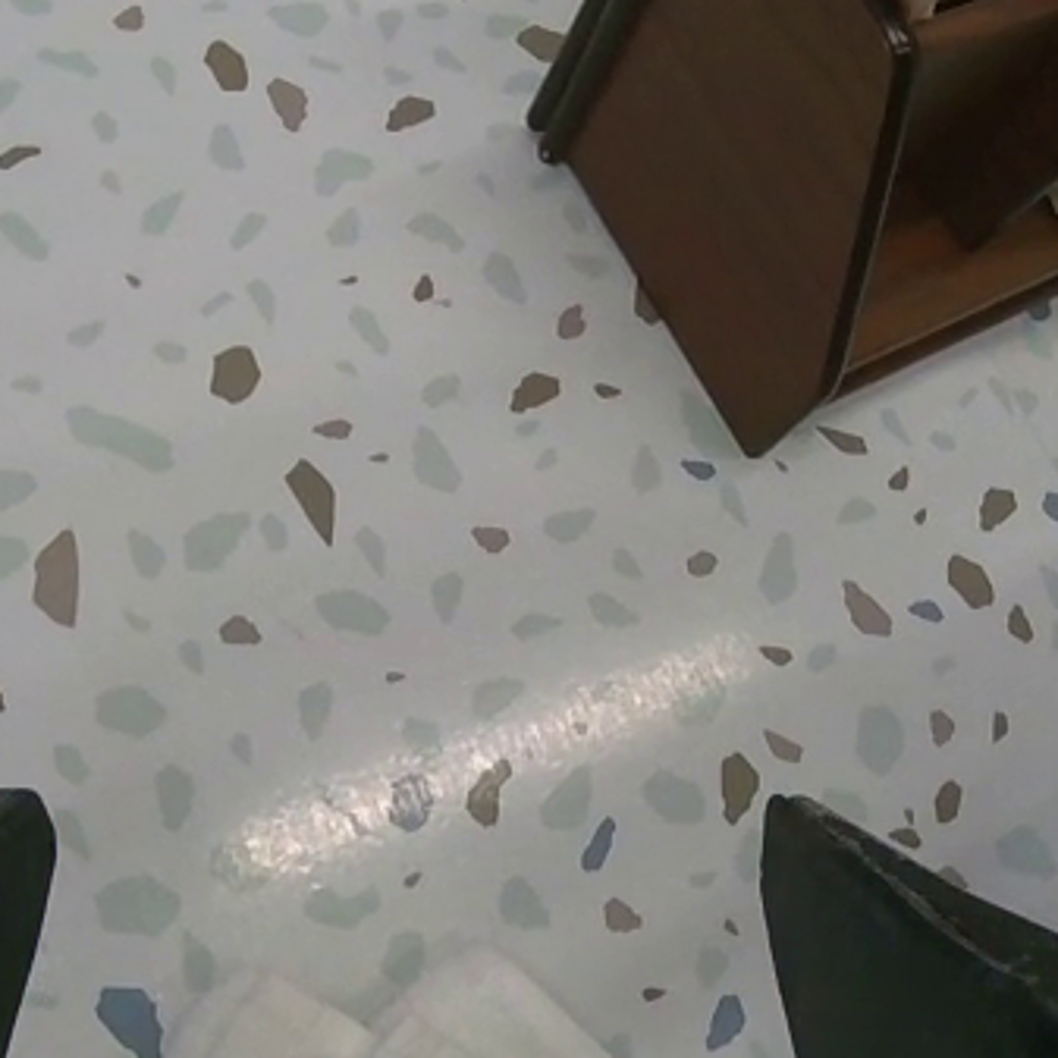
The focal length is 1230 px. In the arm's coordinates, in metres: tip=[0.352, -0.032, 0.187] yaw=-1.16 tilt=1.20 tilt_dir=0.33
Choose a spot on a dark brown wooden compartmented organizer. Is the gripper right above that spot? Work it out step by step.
Dark brown wooden compartmented organizer: pixel (814, 171)
Where the gripper would land: (298, 950)
Gap right in the picture ≈ 0.117 m
Gap up in the picture ≈ 0.186 m
Picture right, in the arm's axes = (cos(yaw), sin(yaw)) = (cos(-1.16), sin(-1.16)) = (0.399, -0.917)
Picture up, in the arm's axes = (-sin(yaw), cos(yaw)) = (0.917, 0.399)
Move = gap right × picture right + gap up × picture up = 0.117 × (0.399, -0.917) + 0.186 × (0.917, 0.399) = (0.217, -0.033) m
Target = tip + move = (0.352, -0.032) + (0.217, -0.033) = (0.569, -0.065) m
Length of the move = √(0.217² + (-0.033)²) = 0.219 m
Lined up (within 0.02 m)? 0.219 ≥ 0.02, so no
